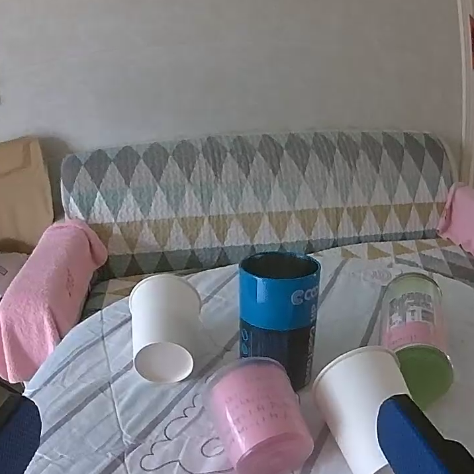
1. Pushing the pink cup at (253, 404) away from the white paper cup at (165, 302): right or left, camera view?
right
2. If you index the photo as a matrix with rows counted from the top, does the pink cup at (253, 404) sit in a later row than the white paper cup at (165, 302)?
yes
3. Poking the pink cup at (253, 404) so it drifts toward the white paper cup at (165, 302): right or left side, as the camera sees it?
right
